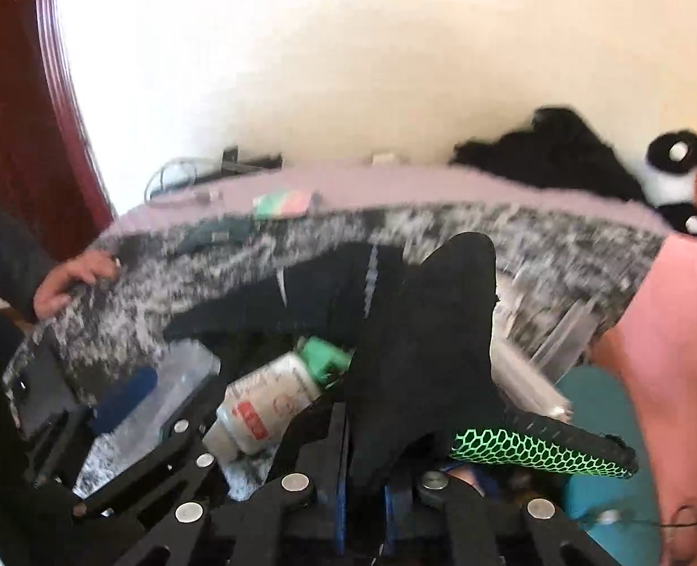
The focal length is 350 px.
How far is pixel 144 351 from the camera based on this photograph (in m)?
0.26

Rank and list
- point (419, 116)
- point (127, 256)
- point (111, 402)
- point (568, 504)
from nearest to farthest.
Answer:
1. point (568, 504)
2. point (111, 402)
3. point (127, 256)
4. point (419, 116)

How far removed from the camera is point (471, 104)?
49.6 centimetres

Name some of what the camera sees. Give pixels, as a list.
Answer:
- black glove [422,351]

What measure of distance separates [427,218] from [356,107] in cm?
28.6

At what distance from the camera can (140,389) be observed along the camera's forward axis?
16.7 centimetres

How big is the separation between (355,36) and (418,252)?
0.39 meters

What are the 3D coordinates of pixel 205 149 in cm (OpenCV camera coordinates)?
(-28.1, -27.0, 60.2)

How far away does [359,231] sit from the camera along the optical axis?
0.36 meters

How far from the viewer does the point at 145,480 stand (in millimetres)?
97

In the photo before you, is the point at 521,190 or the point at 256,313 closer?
the point at 256,313

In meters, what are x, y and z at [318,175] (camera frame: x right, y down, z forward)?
(-0.046, -0.163, 0.501)

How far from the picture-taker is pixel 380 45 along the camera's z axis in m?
0.46

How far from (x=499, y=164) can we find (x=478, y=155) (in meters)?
0.04

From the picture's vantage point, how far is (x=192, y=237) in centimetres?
38.2

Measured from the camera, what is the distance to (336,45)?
46.2cm

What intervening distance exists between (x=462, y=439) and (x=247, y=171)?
23.25 inches

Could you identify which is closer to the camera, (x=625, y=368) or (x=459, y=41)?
(x=625, y=368)
